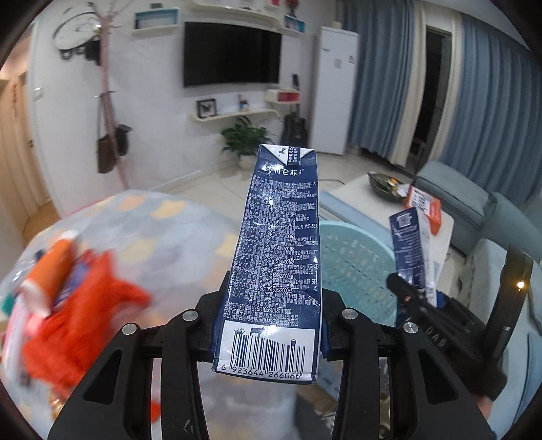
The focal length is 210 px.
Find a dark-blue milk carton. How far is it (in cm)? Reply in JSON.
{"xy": [271, 313], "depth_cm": 7.9}
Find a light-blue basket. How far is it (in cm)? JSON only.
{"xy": [358, 263], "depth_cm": 42.8}
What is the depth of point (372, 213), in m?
0.90
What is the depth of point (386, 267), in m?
0.36
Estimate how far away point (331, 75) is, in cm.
191.1
